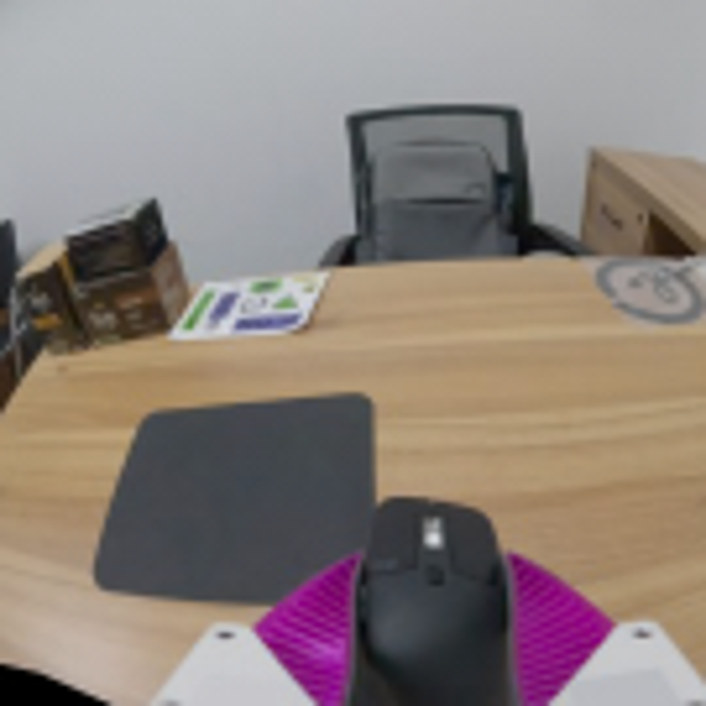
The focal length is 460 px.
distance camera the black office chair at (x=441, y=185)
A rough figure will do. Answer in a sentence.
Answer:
The estimated depth of the black office chair at (x=441, y=185) from the camera is 94 cm.
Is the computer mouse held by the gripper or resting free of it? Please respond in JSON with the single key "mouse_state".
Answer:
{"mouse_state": "held by the gripper"}
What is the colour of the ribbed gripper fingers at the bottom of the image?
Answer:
The ribbed gripper fingers are magenta.
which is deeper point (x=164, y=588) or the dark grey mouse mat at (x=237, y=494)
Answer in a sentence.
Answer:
Comparing point (x=164, y=588) with the dark grey mouse mat at (x=237, y=494), the object at greater depth is the dark grey mouse mat at (x=237, y=494).
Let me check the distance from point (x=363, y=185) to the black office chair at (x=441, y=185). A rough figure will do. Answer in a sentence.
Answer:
The vector from point (x=363, y=185) to the black office chair at (x=441, y=185) has a length of 18 cm.
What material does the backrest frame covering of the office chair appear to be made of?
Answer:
The backrest of the office chair appears to be made of mesh.
